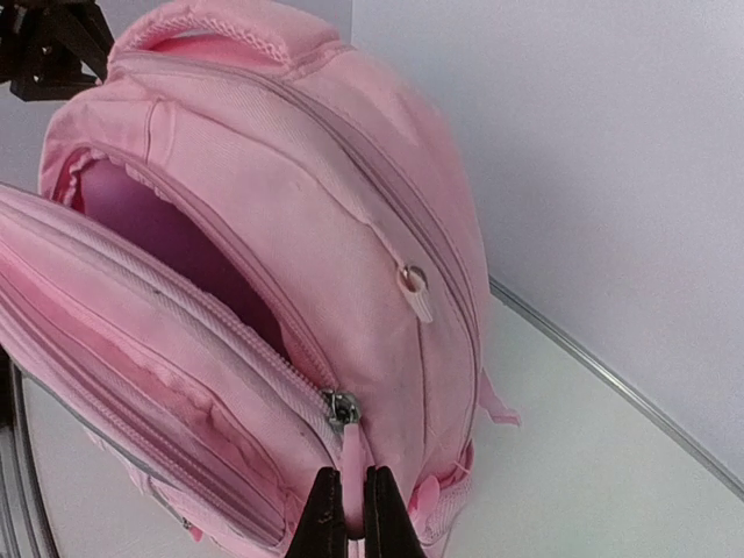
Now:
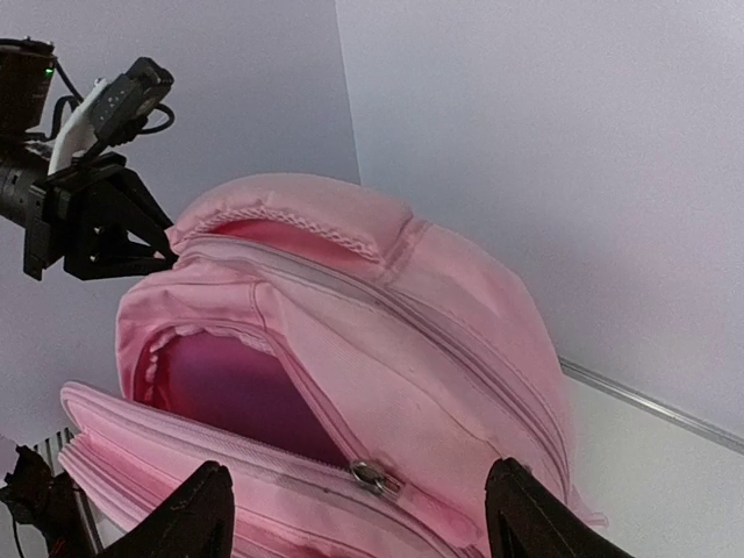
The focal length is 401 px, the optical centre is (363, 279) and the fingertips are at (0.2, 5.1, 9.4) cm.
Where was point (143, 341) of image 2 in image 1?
[64, 160]
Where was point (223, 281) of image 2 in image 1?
[133, 97]
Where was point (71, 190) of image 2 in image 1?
[27, 6]
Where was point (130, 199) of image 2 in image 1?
[83, 25]
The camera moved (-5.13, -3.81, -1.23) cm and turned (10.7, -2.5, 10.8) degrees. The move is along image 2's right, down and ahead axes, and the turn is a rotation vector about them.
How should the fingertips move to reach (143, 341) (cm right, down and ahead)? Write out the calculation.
Same point in image 1: (64, 160)
Lens distortion: too large to triangulate
Estimated depth ≈ 23.1 cm
Right of the camera ≈ -14.2 cm
Down from the camera ≈ 4.0 cm
Offset = (right, down, depth) - fingertips = (-14.2, 4.0, 23.1) - (0.2, 5.1, 9.4) = (-14.4, -1.1, 13.7) cm
If I closed now, would that point be between the fingertips? no
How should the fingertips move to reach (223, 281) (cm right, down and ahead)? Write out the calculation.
Same point in image 1: (133, 97)
Lens distortion: too large to triangulate
Estimated depth ≈ 18.6 cm
Right of the camera ≈ -6.8 cm
Down from the camera ≈ 0.1 cm
Offset = (right, down, depth) - fingertips = (-6.8, 0.1, 18.6) - (0.2, 5.1, 9.4) = (-7.0, -5.0, 9.2) cm
If I closed now, would that point be between the fingertips? no
